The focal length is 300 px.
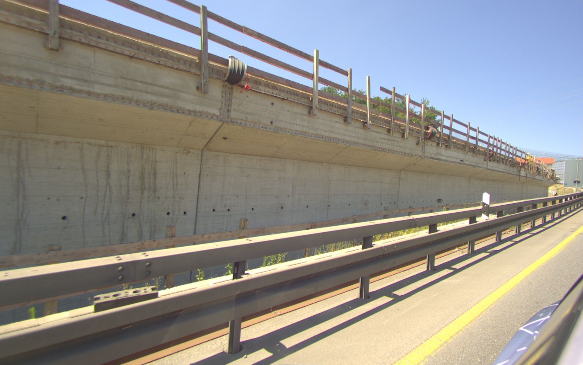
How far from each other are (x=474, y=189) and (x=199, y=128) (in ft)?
69.4

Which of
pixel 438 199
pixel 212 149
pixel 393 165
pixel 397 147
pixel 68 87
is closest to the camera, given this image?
pixel 68 87

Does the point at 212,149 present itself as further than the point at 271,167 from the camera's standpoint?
No

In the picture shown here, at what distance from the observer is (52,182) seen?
560cm

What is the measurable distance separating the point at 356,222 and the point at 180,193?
23.8 ft

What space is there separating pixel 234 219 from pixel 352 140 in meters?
4.60

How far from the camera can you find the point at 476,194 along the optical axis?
71.5 ft

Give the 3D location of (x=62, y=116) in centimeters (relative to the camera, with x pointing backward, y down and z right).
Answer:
(-524, -105, -391)

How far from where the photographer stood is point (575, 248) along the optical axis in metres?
6.82

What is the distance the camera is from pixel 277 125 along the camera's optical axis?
774cm

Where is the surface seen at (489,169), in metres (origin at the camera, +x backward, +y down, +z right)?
(-20.82, -0.62, 13.95)

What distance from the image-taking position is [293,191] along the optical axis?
9.64m

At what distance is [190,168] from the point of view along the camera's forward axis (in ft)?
24.0

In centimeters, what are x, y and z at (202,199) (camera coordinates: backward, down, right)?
(-756, 49, -213)

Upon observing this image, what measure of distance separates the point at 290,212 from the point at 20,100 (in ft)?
22.3

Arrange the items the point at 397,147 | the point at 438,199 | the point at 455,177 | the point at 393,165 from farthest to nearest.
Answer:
the point at 455,177 > the point at 438,199 > the point at 393,165 > the point at 397,147

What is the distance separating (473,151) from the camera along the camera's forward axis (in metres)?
17.8

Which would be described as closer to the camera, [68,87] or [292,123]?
[68,87]

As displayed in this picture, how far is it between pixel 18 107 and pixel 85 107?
0.89 metres

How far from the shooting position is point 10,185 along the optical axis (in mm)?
5226

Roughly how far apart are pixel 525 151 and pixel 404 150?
2245 centimetres

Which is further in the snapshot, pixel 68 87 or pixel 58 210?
pixel 58 210

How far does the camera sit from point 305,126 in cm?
840
